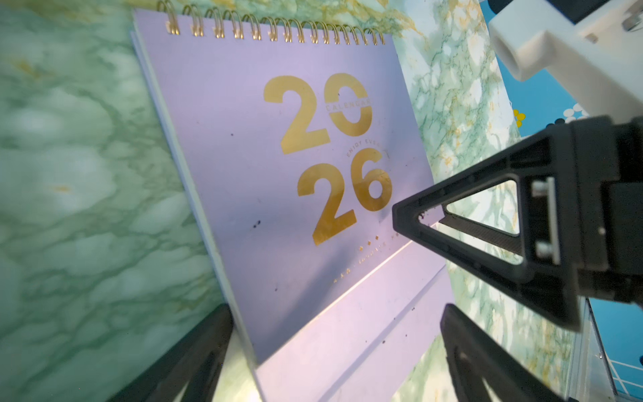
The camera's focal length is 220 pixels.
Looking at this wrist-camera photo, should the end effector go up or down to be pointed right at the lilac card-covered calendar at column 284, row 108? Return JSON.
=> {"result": "up"}
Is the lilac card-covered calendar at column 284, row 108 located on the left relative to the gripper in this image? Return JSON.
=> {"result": true}
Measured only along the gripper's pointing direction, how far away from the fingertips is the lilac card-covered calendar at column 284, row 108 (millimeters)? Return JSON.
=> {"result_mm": 53}
